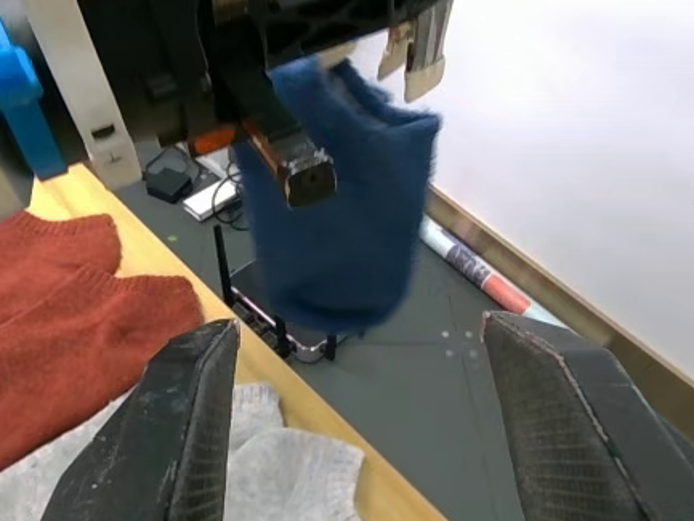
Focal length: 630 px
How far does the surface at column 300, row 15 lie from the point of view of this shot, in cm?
15.0 cm
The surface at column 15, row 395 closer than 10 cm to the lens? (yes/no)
no
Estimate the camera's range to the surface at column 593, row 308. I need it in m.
1.081 m
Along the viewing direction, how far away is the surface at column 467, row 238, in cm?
124.4 cm
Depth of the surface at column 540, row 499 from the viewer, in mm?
82 mm
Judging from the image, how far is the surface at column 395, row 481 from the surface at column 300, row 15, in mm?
223 mm
